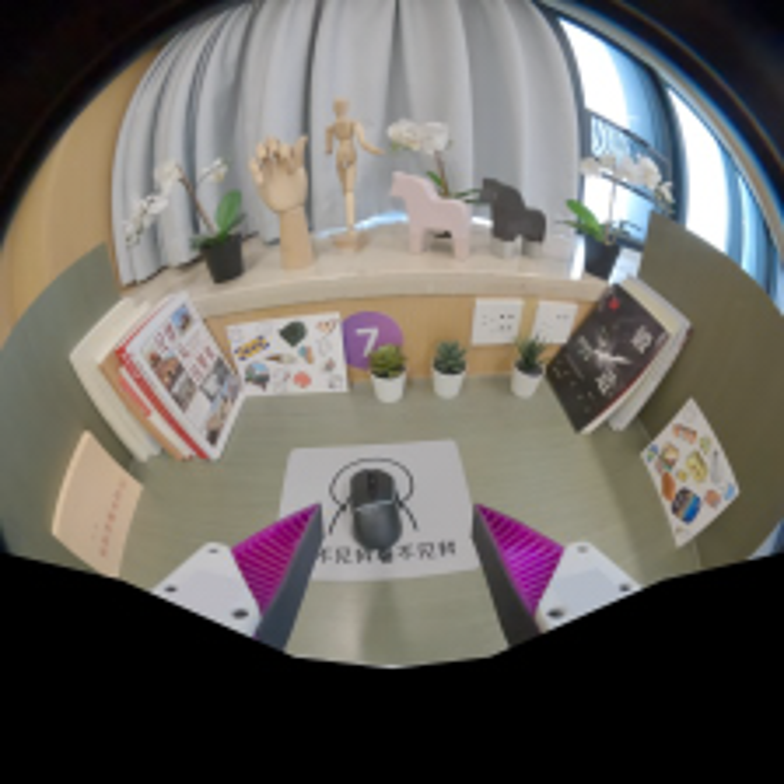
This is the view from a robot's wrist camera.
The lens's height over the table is 369 millimetres.
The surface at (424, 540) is 0 millimetres above the table.
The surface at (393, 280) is 195 millimetres above the table.
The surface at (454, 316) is 127 millimetres above the table.
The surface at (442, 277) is 198 millimetres above the table.
